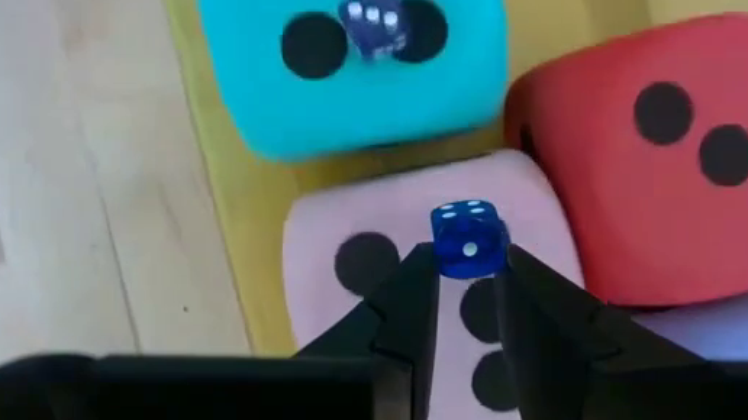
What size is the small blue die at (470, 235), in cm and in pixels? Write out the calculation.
True size ≈ 1.7 cm
Edge pixels: (466, 200), (476, 277)
Size in the image = √((476 − 466)² + (277 − 200)²) = 78 px
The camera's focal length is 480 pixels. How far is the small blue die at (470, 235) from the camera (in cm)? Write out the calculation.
Distance = focal length × true size / size in the image = 480 × 1.7 / 78 = 10.5 cm
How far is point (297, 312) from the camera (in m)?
0.12
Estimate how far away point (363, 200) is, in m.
0.13
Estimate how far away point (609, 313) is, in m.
0.07
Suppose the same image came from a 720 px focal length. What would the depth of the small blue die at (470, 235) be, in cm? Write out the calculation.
Distance = focal length × true size / size in the image = 720 × 1.7 / 78 = 15.7 cm
